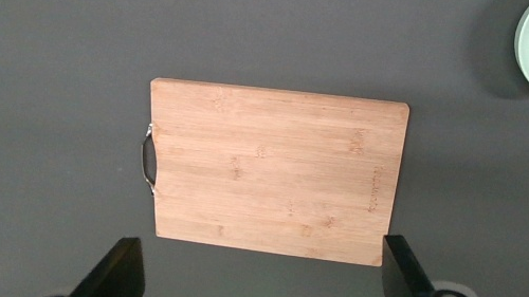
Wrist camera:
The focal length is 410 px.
- What is the distance between the camera and the cutting board near x=276, y=171? Measure in cm.
- 54.9 centimeters
- Estimate the cutting board near x=276, y=171's real width, not how big it looks in the image. Measure in cm.
- 32.5 centimeters
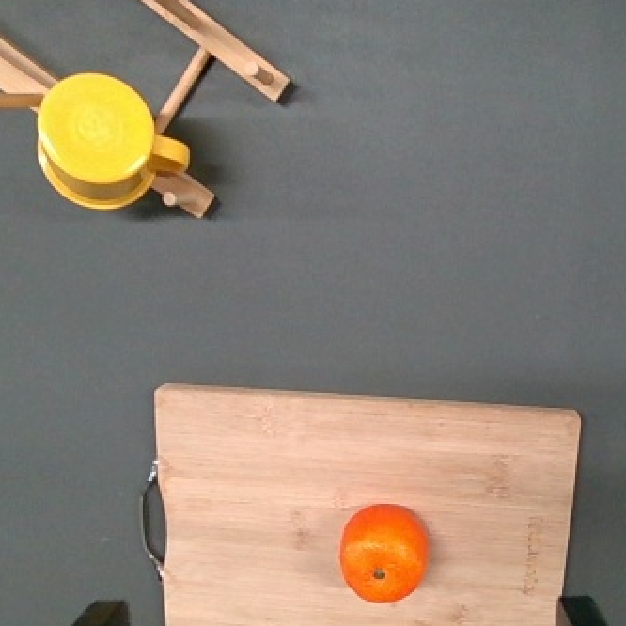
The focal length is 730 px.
- What is the distance between the camera and the orange near x=384, y=542? Measure in cm.
- 53.1 centimeters
- Estimate the orange near x=384, y=542's real width, not how big it looks in the image. Measure in cm.
- 6.4 centimeters
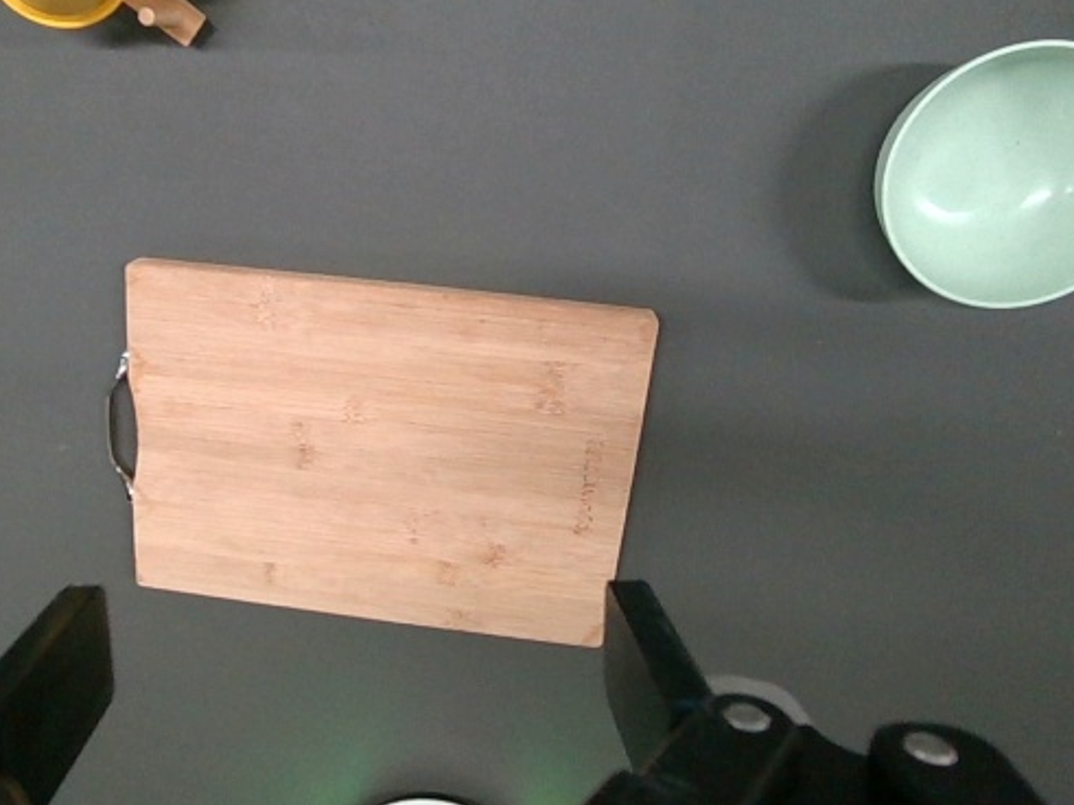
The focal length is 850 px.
- What is the distance between the camera and the cutting board near x=366, y=449? Measure in cm.
- 55.2 centimeters
